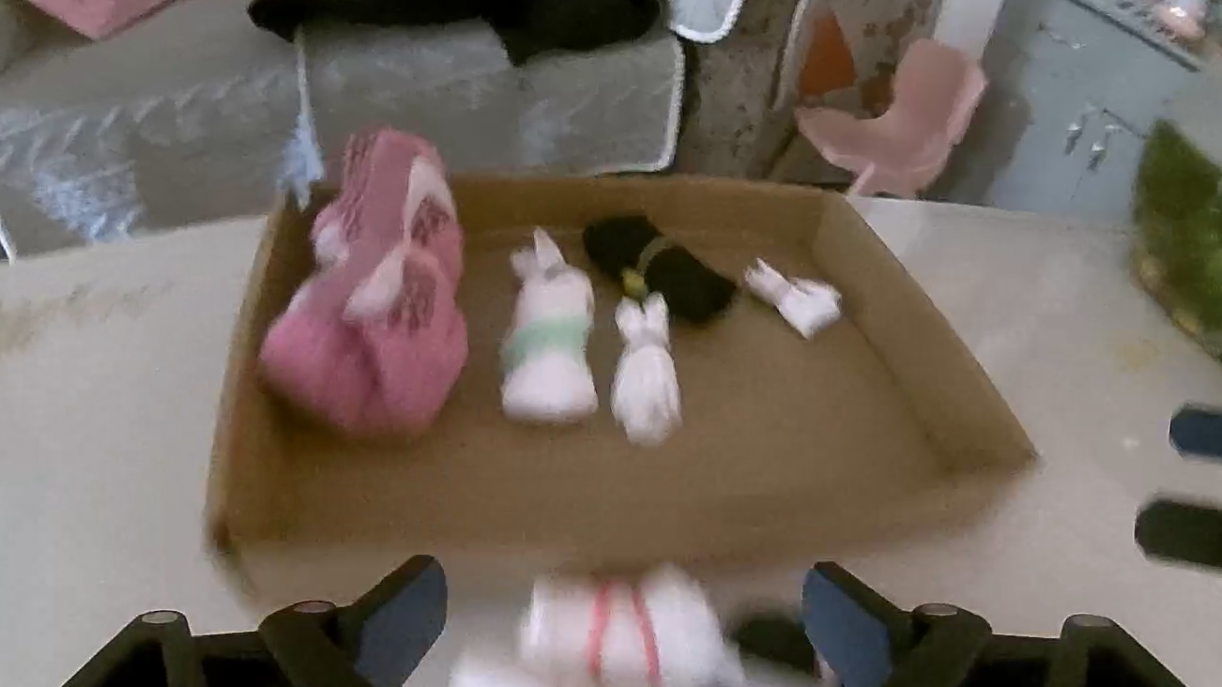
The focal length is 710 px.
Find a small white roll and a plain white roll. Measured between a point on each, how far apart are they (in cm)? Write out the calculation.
Small white roll: at (796, 298), depth ≈ 36.7 cm
Plain white roll: at (646, 374), depth ≈ 29.8 cm
Gap in the image plane ≈ 9.4 cm
Depth gap = 36.7 − 29.8 = 6.9 cm
Distance = √(gap in the image plane² + depth gap²) = √(9.4² + 6.9²) = 11.7 cm
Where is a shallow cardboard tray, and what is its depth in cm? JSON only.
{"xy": [932, 374], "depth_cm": 33.4}
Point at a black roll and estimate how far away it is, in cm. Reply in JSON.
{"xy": [669, 267], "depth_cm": 35.2}
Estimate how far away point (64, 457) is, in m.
0.248
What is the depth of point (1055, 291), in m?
0.492
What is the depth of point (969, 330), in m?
0.425
